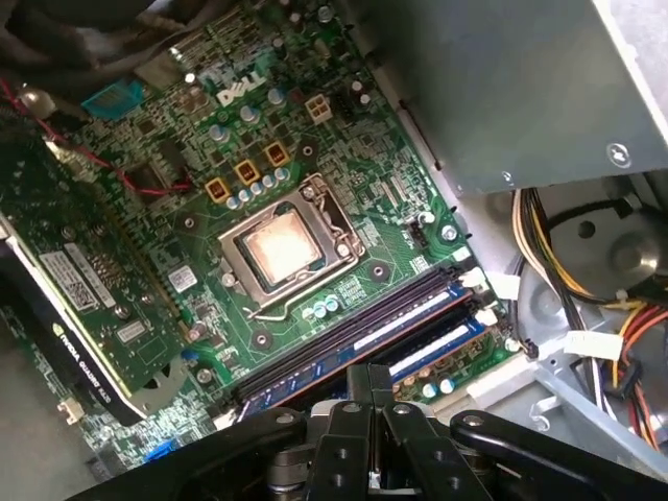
sensor-to-green motherboard seen at x=313, y=136 distance: 8.6 in.
the spot at pixel x=381, y=462 depth (from camera): 4.7 in.
measured depth of the spot at pixel x=116, y=323: 6.9 in.
lens-to-spot at pixel x=602, y=297 distance: 8.5 in.
the spot at pixel x=282, y=79 z distance from camera: 8.5 in.
